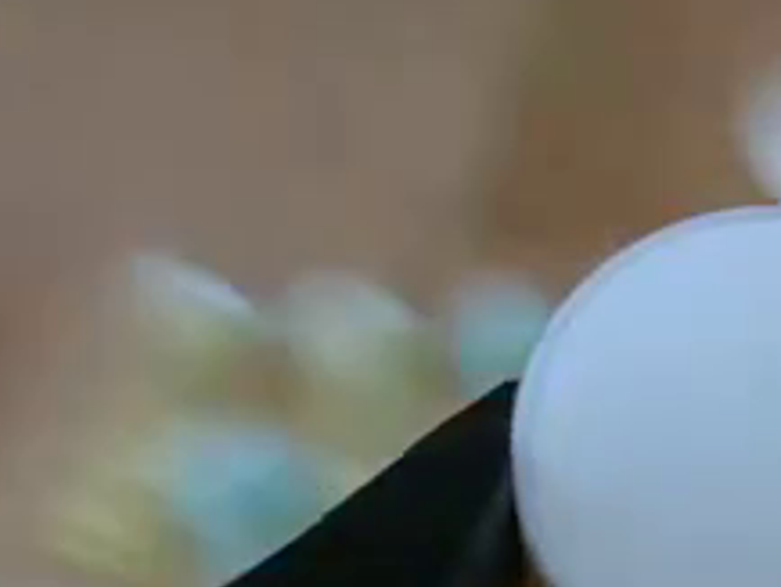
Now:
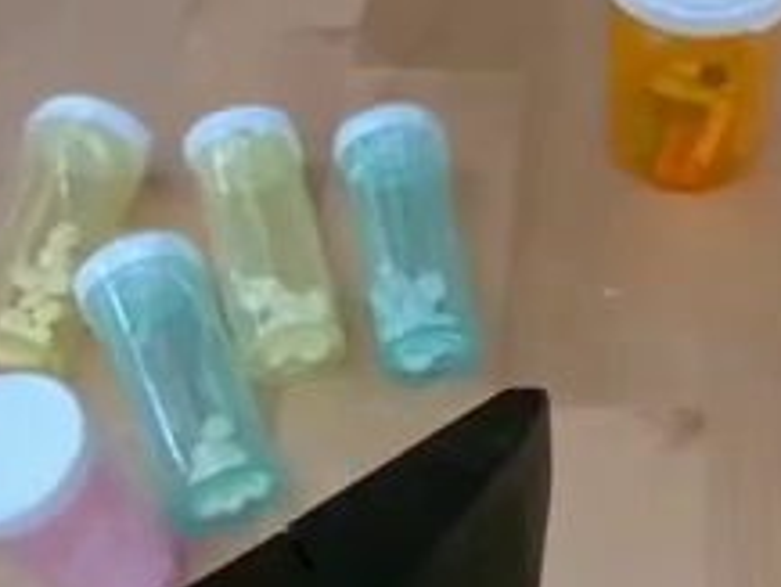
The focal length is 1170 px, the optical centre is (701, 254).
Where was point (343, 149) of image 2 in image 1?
[456, 338]
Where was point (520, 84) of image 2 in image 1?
hidden
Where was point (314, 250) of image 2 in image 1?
hidden
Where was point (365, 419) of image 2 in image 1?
out of view
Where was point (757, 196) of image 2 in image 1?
out of view
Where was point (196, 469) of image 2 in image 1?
out of view
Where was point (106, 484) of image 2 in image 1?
out of view
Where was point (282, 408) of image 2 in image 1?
out of view
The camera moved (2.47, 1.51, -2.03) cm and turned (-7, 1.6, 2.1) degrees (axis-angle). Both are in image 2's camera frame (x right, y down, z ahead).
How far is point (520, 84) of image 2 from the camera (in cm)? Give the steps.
In image 1: hidden, so can't triangulate
Estimated depth ≈ 31.5 cm
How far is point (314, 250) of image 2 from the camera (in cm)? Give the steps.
In image 1: hidden, so can't triangulate
Estimated depth ≈ 27.5 cm
